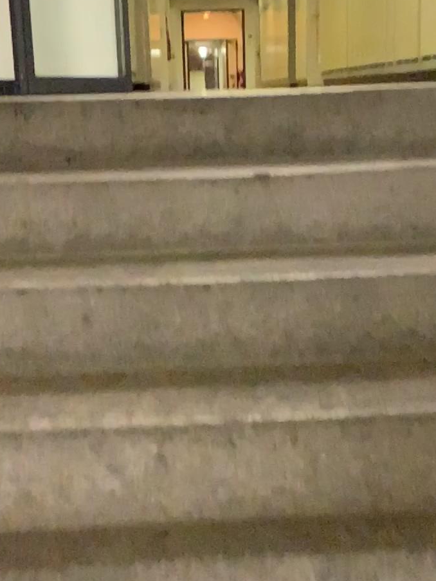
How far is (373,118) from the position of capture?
2208 mm

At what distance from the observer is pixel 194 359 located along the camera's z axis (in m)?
1.81

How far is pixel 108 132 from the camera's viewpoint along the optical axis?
220cm

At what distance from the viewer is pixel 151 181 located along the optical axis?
203 centimetres

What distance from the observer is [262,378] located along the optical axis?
1749 mm

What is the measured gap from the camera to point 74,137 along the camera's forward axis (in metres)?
2.20

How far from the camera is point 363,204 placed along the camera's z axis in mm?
2008

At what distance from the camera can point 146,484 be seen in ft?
4.99

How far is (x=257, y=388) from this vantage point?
5.31ft
